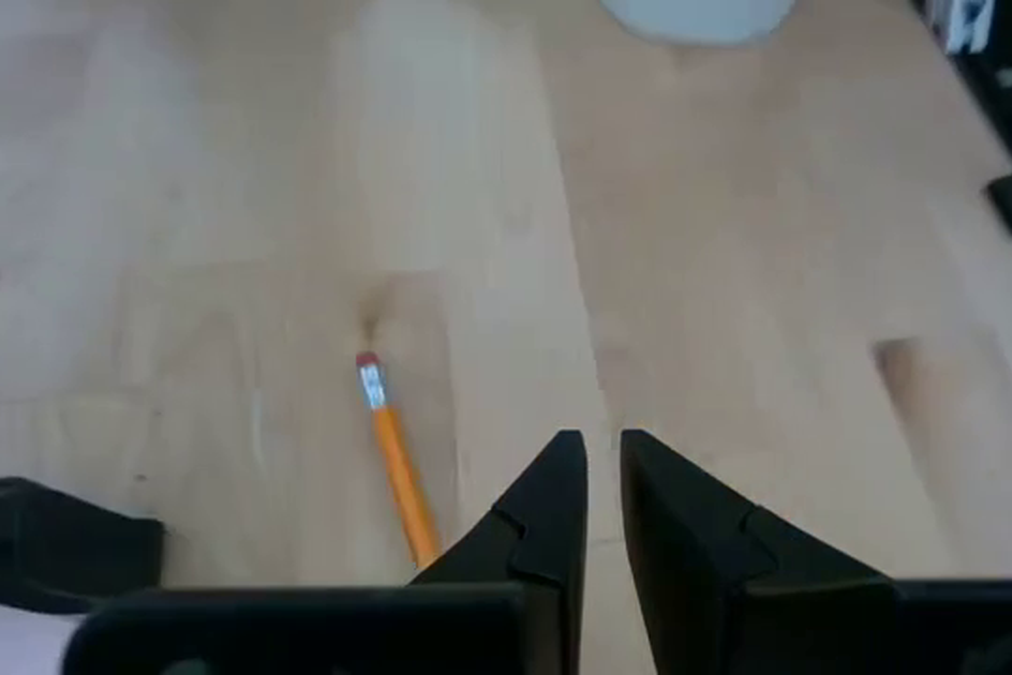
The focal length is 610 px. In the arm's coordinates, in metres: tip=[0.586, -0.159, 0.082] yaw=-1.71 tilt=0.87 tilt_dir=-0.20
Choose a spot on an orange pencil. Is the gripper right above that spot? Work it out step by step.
Orange pencil: pixel (396, 460)
Going straight down, the gripper lands at: (559, 539)
Gap right in the picture ≈ -0.048 m
Gap up in the picture ≈ 0.020 m
Picture right, in the arm's axes = (cos(yaw), sin(yaw)) = (cos(-1.71), sin(-1.71)) = (-0.139, -0.990)
Picture up, in the arm's axes = (-sin(yaw), cos(yaw)) = (0.990, -0.139)
Move = gap right × picture right + gap up × picture up = -0.048 × (-0.139, -0.990) + 0.020 × (0.990, -0.139) = (0.026, 0.045) m
Target = tip + move = (0.586, -0.159) + (0.026, 0.045) = (0.612, -0.114) m
Length of the move = √(0.026² + 0.045²) = 0.052 m
Lined up (within 0.02 m)? 0.052 ≥ 0.02, so no
